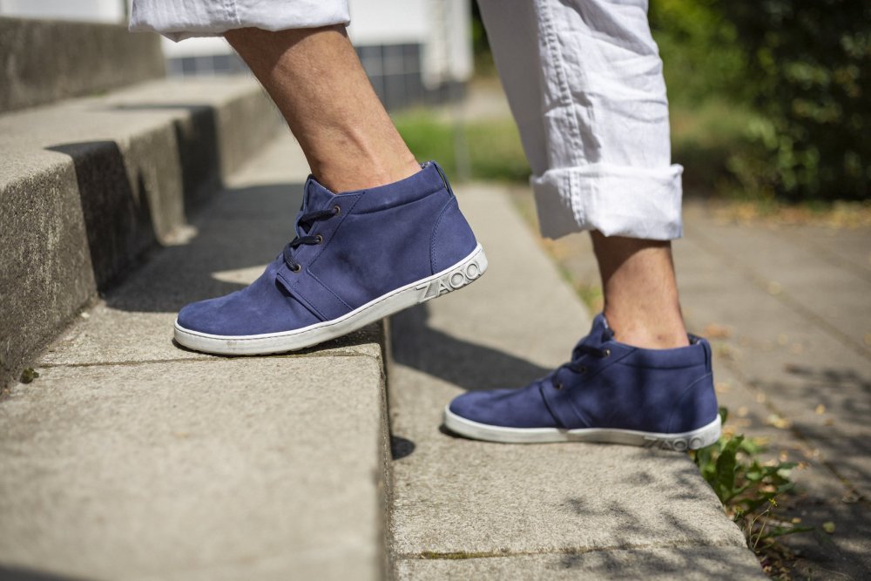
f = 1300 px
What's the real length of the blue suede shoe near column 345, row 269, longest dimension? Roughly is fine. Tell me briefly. My estimate is 1 ft.
